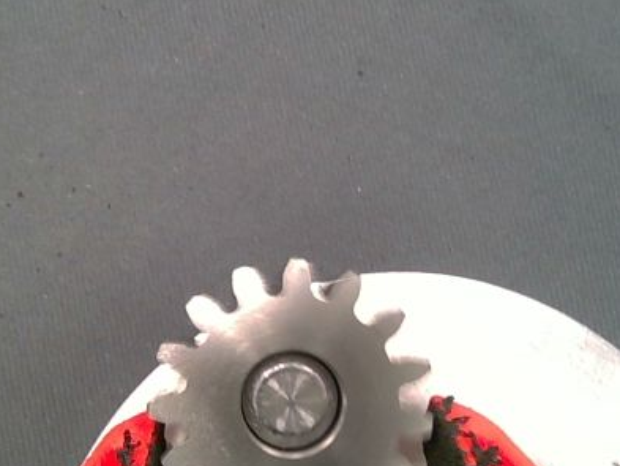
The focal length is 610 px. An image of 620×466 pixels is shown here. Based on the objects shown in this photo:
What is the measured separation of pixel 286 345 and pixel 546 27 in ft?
0.323

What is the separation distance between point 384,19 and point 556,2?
3.9 cm

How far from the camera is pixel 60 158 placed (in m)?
0.122

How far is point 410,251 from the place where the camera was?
130 mm

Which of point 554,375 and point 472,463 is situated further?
point 554,375

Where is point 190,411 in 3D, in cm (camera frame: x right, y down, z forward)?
(-1.7, 2.5, 8.1)

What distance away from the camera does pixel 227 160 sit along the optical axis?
127mm

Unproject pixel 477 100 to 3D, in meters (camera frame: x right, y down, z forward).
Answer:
(0.035, -0.028, 0.136)

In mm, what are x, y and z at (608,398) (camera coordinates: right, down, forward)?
(59, 33, 125)

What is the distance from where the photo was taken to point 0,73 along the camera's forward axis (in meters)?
0.122

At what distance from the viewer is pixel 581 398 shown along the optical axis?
0.124 metres

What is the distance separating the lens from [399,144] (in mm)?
132

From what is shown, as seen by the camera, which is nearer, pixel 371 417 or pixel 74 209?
pixel 371 417

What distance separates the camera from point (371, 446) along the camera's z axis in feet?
0.271

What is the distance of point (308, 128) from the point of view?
5.12 inches

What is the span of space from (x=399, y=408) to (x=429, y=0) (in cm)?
9.2

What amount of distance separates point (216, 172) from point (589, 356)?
0.084 meters

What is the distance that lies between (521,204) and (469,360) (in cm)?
3.6

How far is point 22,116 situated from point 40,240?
0.087 feet

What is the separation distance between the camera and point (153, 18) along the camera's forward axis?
0.128 metres
